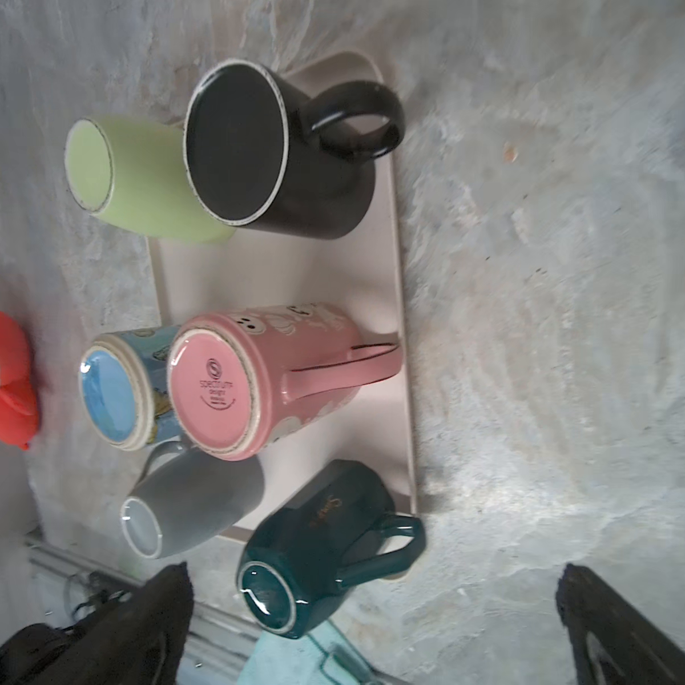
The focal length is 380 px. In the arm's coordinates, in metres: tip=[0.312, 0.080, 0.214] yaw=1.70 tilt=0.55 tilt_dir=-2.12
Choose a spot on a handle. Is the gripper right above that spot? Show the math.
Handle: at (355, 98)
Going straight down, the gripper lands at: (498, 404)
Gap right in the image ≈ -0.066 m
Gap up in the image ≈ 0.165 m
Image right, in the arm's axes = (cos(yaw), sin(yaw)) = (cos(1.70), sin(1.70)) = (-0.129, 0.992)
Image up, in the arm's axes = (-sin(yaw), cos(yaw)) = (-0.992, -0.129)
Move = gap right × image right + gap up × image up = -0.066 × (-0.129, 0.992) + 0.165 × (-0.992, -0.129) = (-0.155, -0.087) m
Target = tip + move = (0.312, 0.080) + (-0.155, -0.087) = (0.157, -0.007) m
Distance to move = √((-0.155)² + (-0.087)²) = 0.178 m
Lined up (within 0.02 m)? 0.178 ≥ 0.02, so no
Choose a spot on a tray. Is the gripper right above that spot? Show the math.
Tray: at (261, 269)
Going straight down, the gripper lands at: (498, 404)
Gap right in the image ≈ -0.213 m
Gap up in the image ≈ 0.096 m
Image right, in the arm's axes = (cos(yaw), sin(yaw)) = (cos(1.70), sin(1.70)) = (-0.129, 0.992)
Image up, in the arm's axes = (-sin(yaw), cos(yaw)) = (-0.992, -0.129)
Move = gap right × image right + gap up × image up = -0.213 × (-0.129, 0.992) + 0.096 × (-0.992, -0.129) = (-0.068, -0.224) m
Target = tip + move = (0.312, 0.080) + (-0.068, -0.224) = (0.244, -0.144) m
Distance to move = √((-0.068)² + (-0.224)²) = 0.234 m
Lined up (within 0.02 m)? 0.234 ≥ 0.02, so no
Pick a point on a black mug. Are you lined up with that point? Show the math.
Black mug: at (279, 162)
Going straight down, the gripper lands at: (498, 404)
Gap right in the image ≈ -0.108 m
Gap up in the image ≈ 0.138 m
Image right, in the arm's axes = (cos(yaw), sin(yaw)) = (cos(1.70), sin(1.70)) = (-0.129, 0.992)
Image up, in the arm's axes = (-sin(yaw), cos(yaw)) = (-0.992, -0.129)
Move = gap right × image right + gap up × image up = -0.108 × (-0.129, 0.992) + 0.138 × (-0.992, -0.129) = (-0.123, -0.125) m
Target = tip + move = (0.312, 0.080) + (-0.123, -0.125) = (0.189, -0.045) m
Distance to move = √((-0.123)² + (-0.125)²) = 0.175 m
Lined up (within 0.02 m)? 0.175 ≥ 0.02, so no
